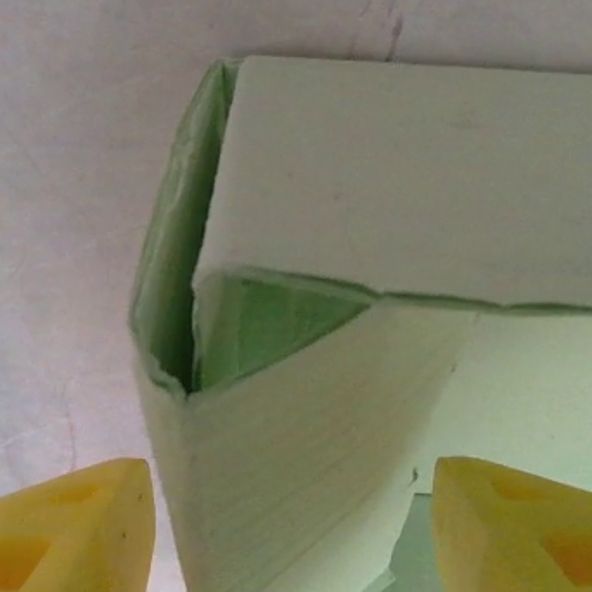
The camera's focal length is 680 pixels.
[INFO] the paper box seen at [570, 277] separation from fingertips (millimeters): 56
